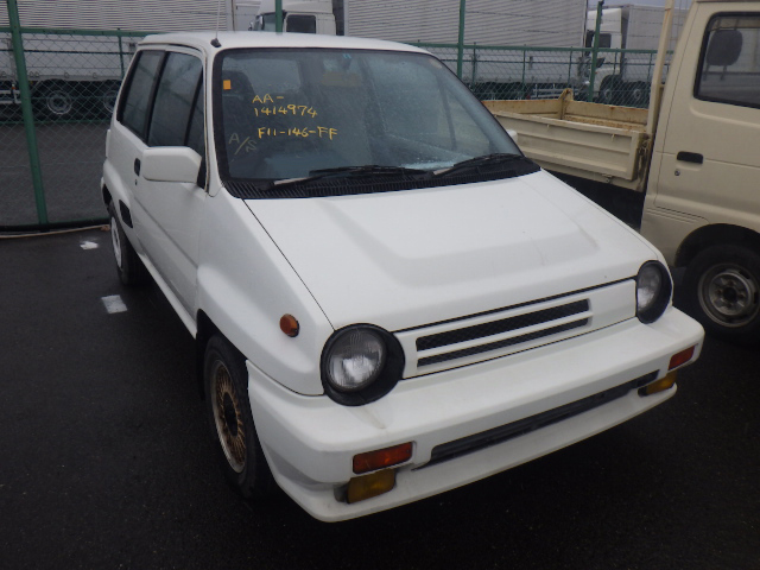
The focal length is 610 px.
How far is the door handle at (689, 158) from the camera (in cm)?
324.7
